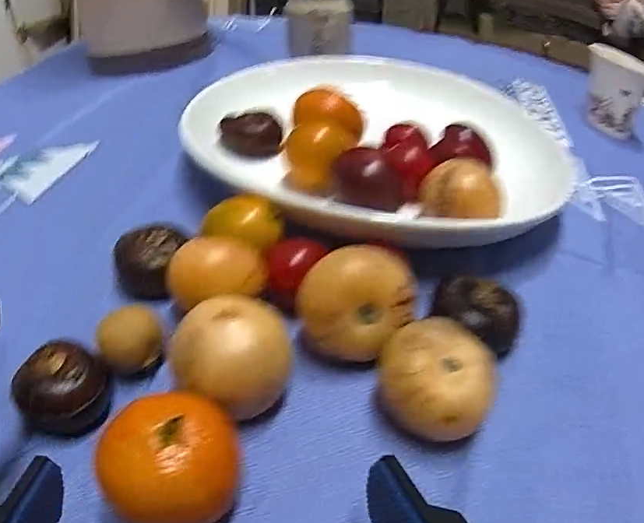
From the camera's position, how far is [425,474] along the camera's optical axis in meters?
0.156

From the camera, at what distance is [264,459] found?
0.514 feet

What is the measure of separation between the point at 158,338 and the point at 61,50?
649 mm

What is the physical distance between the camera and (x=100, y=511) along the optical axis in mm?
133

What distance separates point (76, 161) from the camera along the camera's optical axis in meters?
0.326

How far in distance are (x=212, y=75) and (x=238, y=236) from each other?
330 millimetres

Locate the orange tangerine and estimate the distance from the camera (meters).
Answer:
[168, 463], 0.116 meters

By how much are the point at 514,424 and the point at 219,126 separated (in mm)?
243

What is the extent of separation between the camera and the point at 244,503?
14.3cm

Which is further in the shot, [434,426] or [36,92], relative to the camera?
[36,92]

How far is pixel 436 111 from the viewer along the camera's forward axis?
1.235ft

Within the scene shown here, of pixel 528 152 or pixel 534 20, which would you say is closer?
pixel 528 152

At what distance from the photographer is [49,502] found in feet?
0.280

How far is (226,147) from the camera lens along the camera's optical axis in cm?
30.1

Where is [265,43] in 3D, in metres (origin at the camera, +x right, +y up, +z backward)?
(-0.057, 0.275, -0.556)

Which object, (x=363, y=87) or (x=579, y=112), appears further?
(x=579, y=112)

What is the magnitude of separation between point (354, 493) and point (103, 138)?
1.087ft

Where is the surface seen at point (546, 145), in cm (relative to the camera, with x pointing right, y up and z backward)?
(16.2, 8.6, -30.8)
